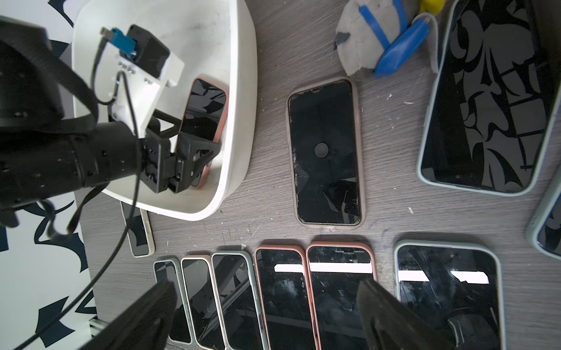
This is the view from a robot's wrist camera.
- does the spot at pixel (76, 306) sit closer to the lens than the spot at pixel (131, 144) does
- No.
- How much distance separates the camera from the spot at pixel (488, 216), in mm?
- 169 mm.
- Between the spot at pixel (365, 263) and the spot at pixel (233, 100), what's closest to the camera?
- The spot at pixel (233, 100).
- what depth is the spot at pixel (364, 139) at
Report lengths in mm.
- 210 mm.
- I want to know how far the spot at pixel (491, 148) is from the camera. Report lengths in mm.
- 160 mm.
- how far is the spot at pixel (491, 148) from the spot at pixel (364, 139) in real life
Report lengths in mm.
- 97 mm.
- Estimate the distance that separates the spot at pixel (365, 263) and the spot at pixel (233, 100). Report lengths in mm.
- 211 mm.
